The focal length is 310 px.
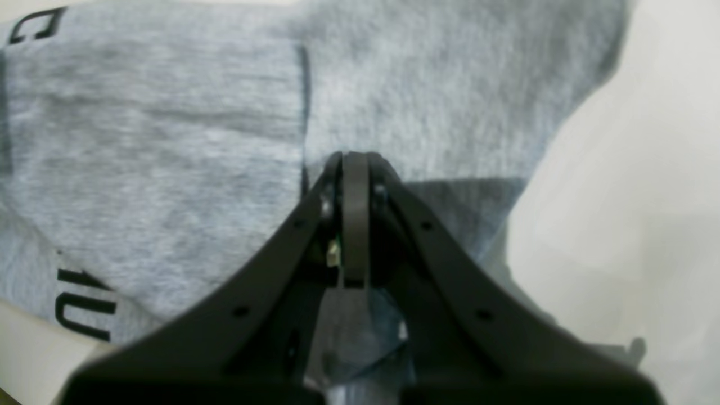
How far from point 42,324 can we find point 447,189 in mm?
239

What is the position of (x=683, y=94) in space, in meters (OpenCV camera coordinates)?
(0.108, -0.036, 0.101)

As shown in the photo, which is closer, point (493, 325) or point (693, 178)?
point (493, 325)

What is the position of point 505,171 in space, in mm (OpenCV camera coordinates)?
(51, -11, 108)

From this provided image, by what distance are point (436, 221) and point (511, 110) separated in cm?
5.2

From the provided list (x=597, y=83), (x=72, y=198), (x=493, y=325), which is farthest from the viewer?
(x=72, y=198)

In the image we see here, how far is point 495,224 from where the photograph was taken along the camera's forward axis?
115mm

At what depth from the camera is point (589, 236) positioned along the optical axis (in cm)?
11.7

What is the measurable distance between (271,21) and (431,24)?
6.3 centimetres

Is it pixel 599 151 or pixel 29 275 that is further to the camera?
pixel 29 275

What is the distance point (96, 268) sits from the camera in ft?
0.498

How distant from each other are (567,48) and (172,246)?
176mm

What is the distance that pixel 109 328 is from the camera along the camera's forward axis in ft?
0.515

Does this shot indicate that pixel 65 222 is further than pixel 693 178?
Yes

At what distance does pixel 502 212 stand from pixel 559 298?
4.6cm

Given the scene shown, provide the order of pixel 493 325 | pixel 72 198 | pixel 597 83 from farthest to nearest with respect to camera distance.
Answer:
pixel 72 198 → pixel 597 83 → pixel 493 325

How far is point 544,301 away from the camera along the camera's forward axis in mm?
125

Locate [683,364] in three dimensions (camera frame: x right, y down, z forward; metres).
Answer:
(0.131, 0.066, 0.122)

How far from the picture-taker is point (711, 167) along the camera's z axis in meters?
0.105

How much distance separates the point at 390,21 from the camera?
116mm

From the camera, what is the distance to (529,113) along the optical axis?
103 millimetres

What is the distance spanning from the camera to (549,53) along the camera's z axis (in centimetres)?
10.0

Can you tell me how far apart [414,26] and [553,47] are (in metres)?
0.047
